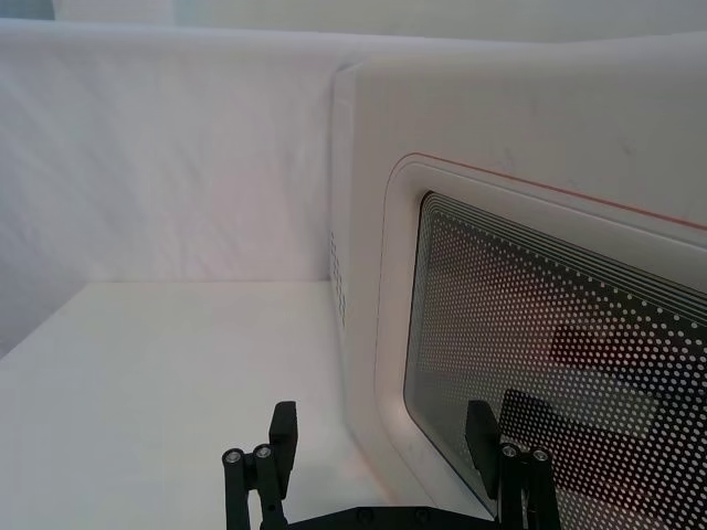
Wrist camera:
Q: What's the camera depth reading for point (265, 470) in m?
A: roughly 0.152 metres
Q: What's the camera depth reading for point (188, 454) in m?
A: roughly 0.312 metres
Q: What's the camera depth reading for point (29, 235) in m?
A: roughly 0.501 metres
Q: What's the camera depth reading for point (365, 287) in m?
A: roughly 0.258 metres
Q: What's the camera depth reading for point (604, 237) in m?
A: roughly 0.116 metres
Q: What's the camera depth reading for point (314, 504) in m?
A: roughly 0.285 metres
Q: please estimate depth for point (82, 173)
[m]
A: roughly 0.483 metres
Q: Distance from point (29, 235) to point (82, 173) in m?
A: roughly 0.102 metres
